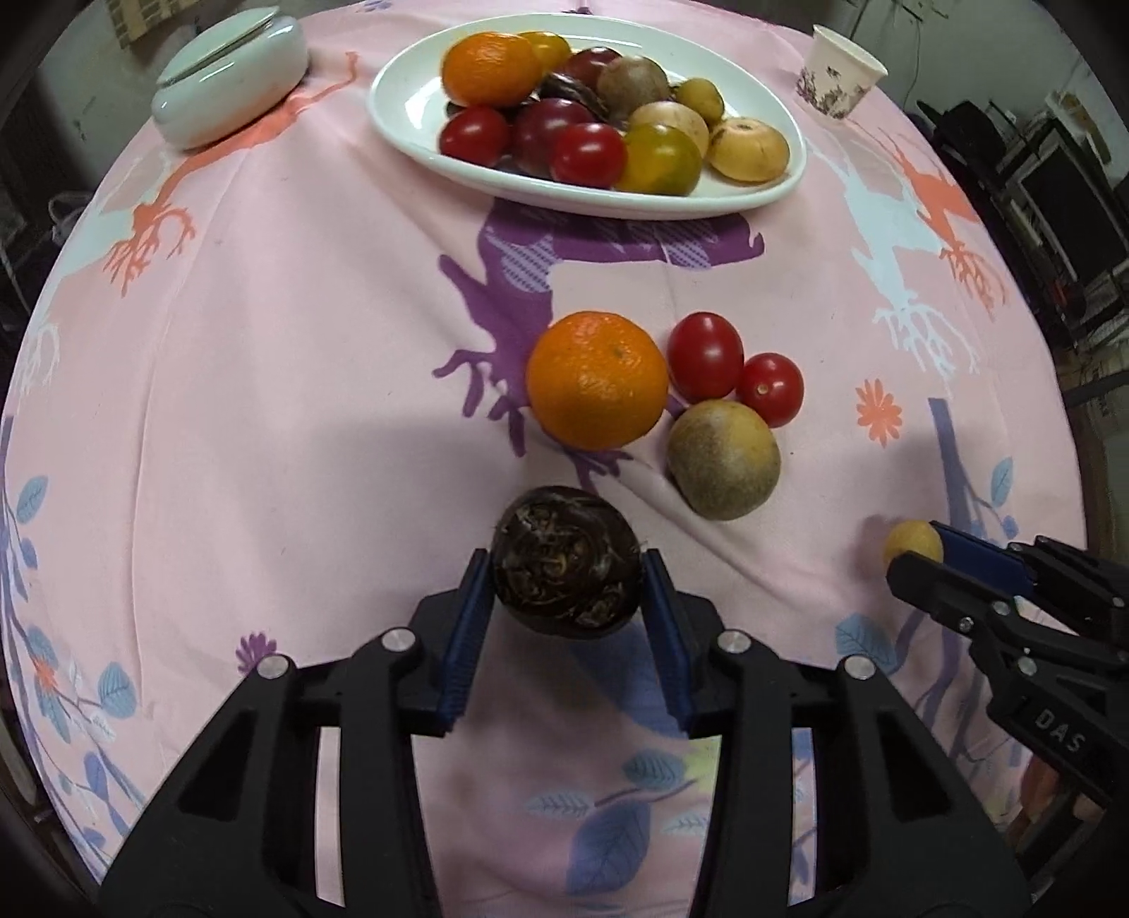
<question>State whether the white oval plate at (409, 100) lies to the right or left of the tan fruit at (746, 147) as seen in the image.</question>
<answer>left</answer>
<question>would the white oval plate at (409, 100) travel farther from the camera or closer to it on its way to the brownish round fruit at (566, 565)?</question>
<answer>closer</answer>
<question>relative to the tan fruit at (746, 147), is the brownish round fruit at (566, 565) down or up in the photo</question>
<answer>down</answer>
<question>Would getting the brownish round fruit at (566, 565) to the tan fruit at (746, 147) involve moving it closer to the camera or farther from the camera?</question>
<answer>farther</answer>
<question>The tan fruit at (746, 147) stays where it is. Does the brownish round fruit at (566, 565) need to be moved left or right to reach it?</question>
<answer>right</answer>
<question>In this gripper camera view, is the brownish round fruit at (566, 565) too wide to fit between fingers that open to 0.06 meters?</question>
<answer>nope</answer>
